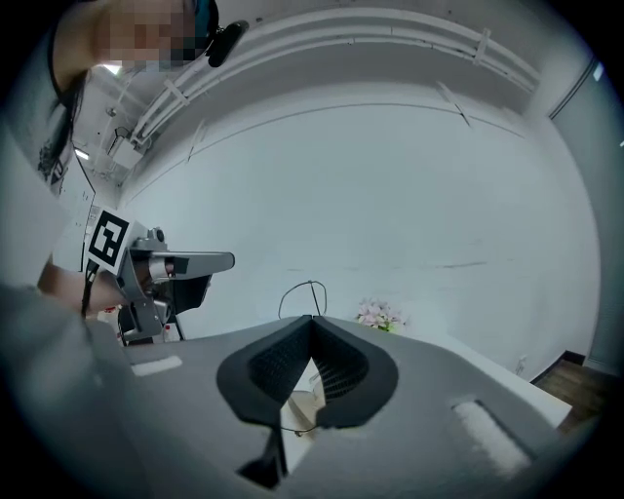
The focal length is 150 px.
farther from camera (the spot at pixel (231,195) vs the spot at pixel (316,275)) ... The spot at pixel (231,195).
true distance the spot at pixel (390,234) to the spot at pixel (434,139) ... 663 mm.
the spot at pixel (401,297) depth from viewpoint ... 548 mm.
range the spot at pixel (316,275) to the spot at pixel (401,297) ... 378 mm.
